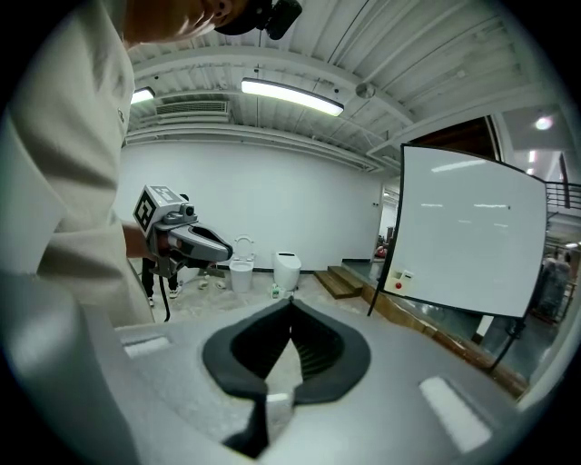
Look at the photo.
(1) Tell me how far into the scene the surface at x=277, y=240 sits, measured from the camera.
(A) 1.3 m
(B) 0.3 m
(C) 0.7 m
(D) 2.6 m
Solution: (D) 2.6 m
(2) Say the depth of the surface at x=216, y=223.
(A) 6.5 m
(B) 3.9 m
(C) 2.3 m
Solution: (C) 2.3 m
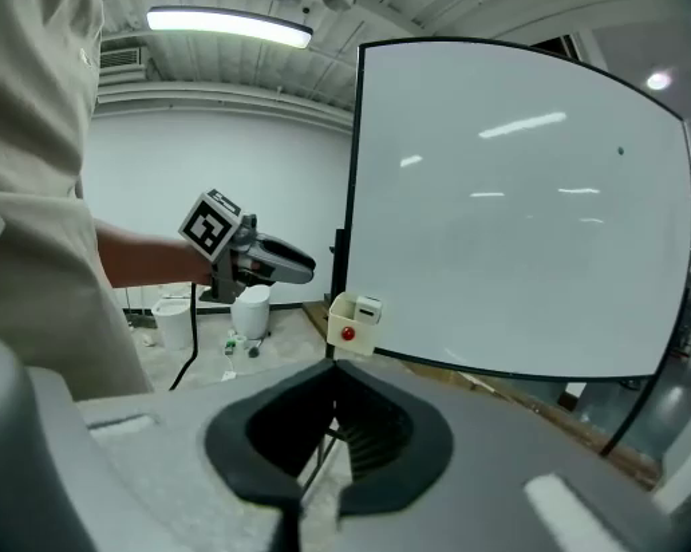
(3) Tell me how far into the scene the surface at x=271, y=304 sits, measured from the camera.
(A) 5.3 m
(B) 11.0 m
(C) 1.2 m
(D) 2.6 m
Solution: (D) 2.6 m
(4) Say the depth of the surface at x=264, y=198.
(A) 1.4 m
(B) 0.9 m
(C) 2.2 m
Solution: (C) 2.2 m
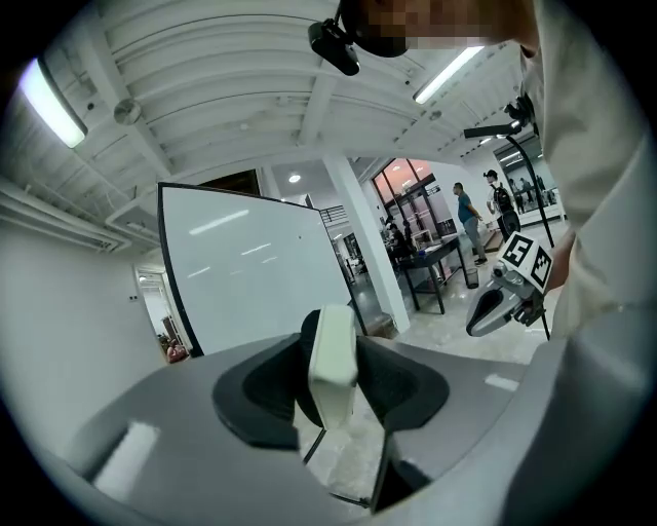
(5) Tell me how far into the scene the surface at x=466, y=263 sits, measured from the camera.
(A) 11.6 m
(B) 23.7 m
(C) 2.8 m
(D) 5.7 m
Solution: (C) 2.8 m
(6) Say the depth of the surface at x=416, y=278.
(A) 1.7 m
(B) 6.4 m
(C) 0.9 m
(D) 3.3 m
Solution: (D) 3.3 m
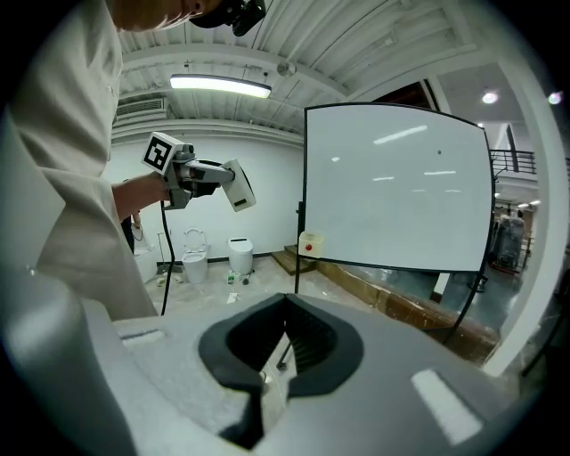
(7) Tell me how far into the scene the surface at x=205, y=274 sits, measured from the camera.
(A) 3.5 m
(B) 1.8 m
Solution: (B) 1.8 m
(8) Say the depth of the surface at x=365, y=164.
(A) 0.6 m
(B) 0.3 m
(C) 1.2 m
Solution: (A) 0.6 m
